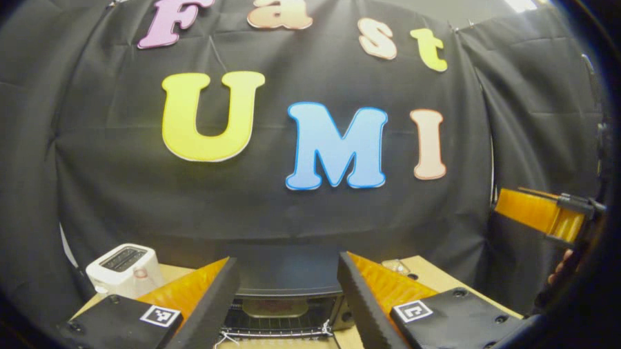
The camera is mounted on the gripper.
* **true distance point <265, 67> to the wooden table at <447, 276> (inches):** 42.8
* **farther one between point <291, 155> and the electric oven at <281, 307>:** point <291, 155>
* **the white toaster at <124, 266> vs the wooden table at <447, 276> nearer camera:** white toaster
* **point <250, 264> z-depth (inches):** 18.4
